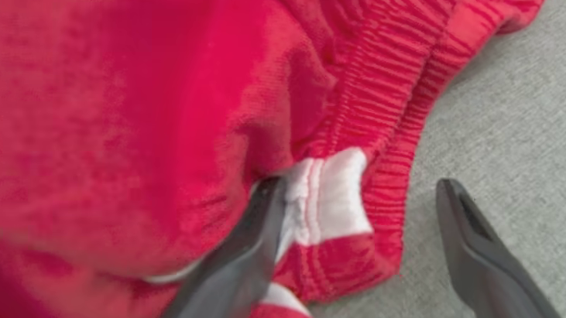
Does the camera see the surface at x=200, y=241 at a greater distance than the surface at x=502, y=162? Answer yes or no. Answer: No
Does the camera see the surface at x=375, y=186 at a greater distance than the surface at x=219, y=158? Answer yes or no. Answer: Yes
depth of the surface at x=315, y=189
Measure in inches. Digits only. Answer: 3.4
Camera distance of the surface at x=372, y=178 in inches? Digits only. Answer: 3.8
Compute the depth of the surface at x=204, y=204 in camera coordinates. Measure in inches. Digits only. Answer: 3.0
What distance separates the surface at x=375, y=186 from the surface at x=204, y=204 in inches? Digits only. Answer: 1.7
